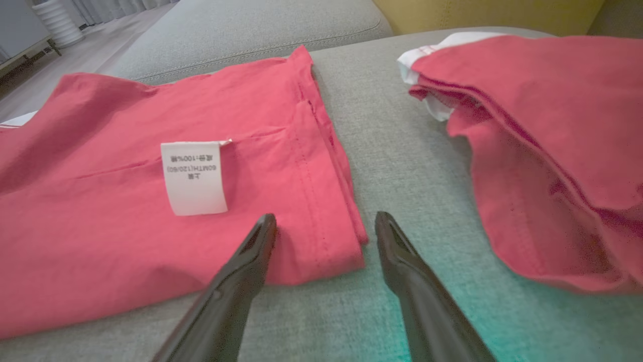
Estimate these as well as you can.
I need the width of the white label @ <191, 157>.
Around 2.4 centimetres.

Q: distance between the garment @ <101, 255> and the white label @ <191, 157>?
Around 6.2 centimetres.

